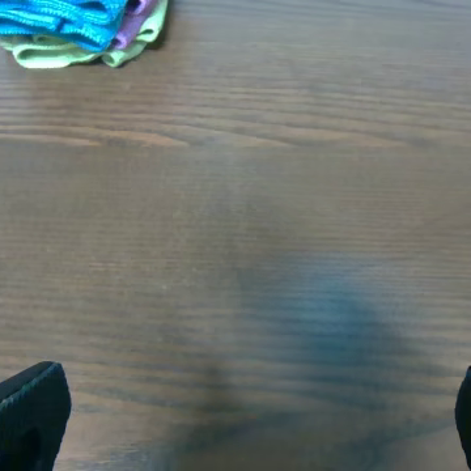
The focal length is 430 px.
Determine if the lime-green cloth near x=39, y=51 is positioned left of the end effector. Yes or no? Yes.
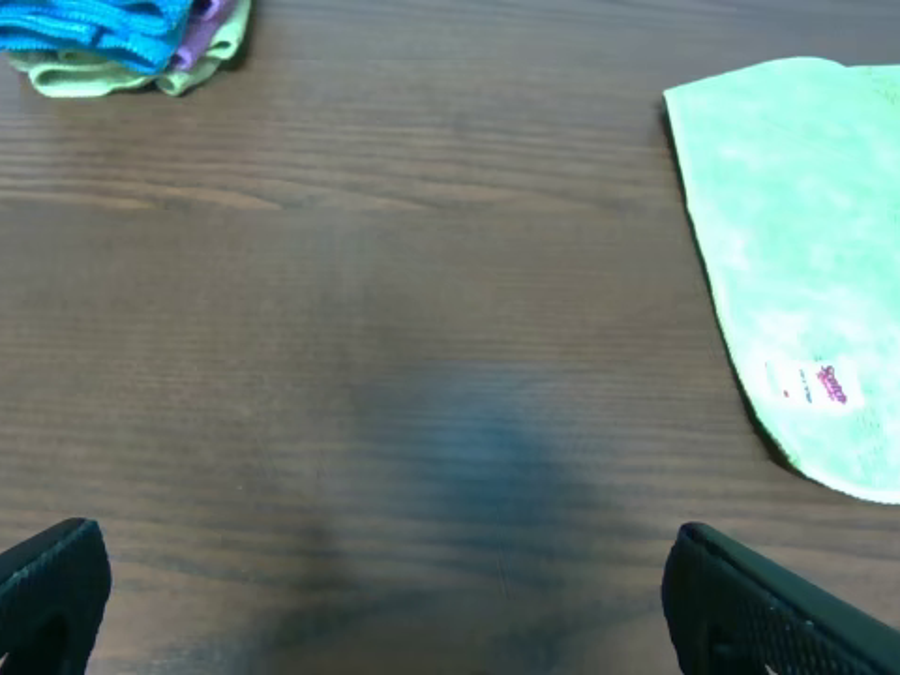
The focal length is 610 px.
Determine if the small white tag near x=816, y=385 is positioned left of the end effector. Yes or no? No.
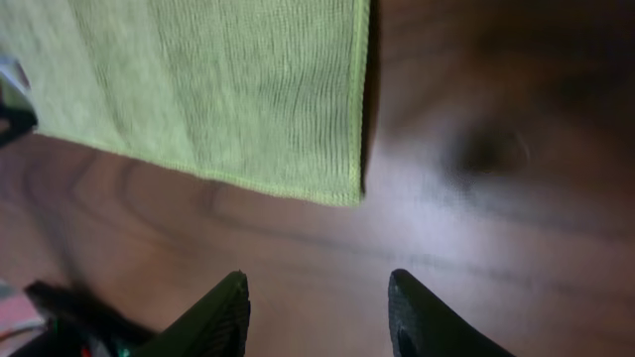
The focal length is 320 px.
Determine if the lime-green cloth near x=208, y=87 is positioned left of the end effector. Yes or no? Yes.
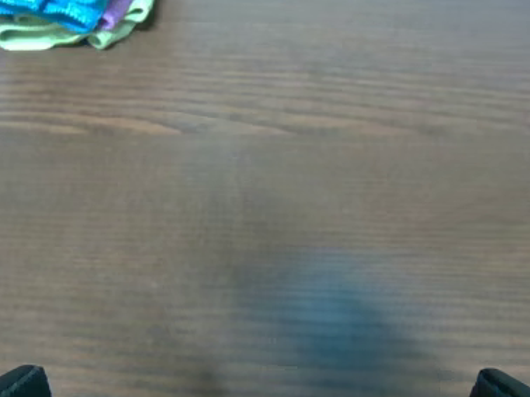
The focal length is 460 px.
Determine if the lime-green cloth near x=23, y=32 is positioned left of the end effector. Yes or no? Yes.
